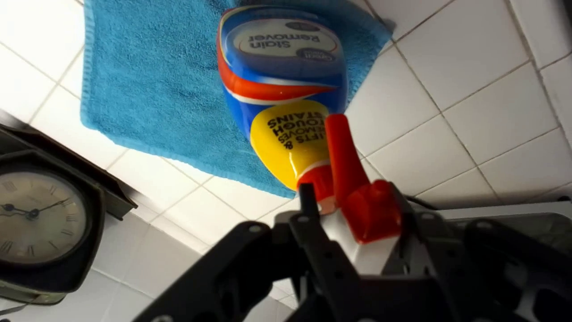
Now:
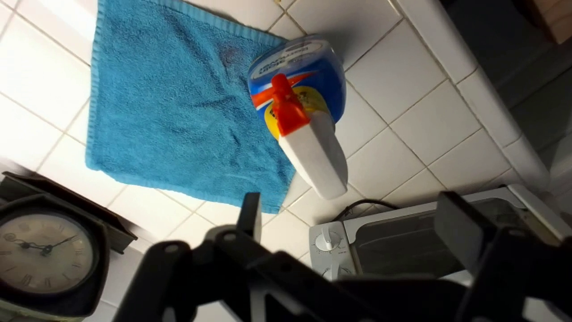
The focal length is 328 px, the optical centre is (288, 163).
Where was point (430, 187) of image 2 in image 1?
[476, 189]
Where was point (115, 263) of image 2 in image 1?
[109, 232]
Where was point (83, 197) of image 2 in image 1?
[80, 157]
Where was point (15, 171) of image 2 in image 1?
[5, 121]
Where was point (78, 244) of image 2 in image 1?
[71, 208]
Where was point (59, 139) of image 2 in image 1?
[52, 90]
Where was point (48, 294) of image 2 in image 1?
[31, 266]
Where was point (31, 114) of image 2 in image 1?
[19, 58]
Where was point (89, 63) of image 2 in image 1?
[83, 2]
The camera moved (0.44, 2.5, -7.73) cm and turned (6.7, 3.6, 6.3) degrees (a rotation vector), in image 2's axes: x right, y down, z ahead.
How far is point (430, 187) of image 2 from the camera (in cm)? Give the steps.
In image 1: (476, 189)
Lens distortion: small
Without the rotation = (476, 189) rotated by (-6.7, -3.6, -6.3) degrees = (455, 207)
Parallax in x = 455 − 430 = 25 px
Pixels from centre = 455 − 288 = 167 px
Depth = (focal length × move right − pixels from centre × move ahead) / parallax = (328 × 0.44 − 167 × (-7.73)) / 25 = (144.32 − (-1290.91)) / 25 = 1435.23 / 25 = 57.4 cm
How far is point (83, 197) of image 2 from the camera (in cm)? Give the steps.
In image 1: (80, 157)
Lens distortion: small
Without the rotation = (80, 157) rotated by (-6.7, -3.6, -6.3) degrees = (51, 221)
Parallax in x = 51 − 83 = -32 px
Pixels from centre = 51 − 288 = -237 px
Depth = (focal length × move right − pixels from centre × move ahead) / parallax = (328 × 0.44 − (-237) × (-7.73)) / (-32) = (144.32 − 1832.01) / (-32) = -1687.69 / (-32) = 52.7 cm
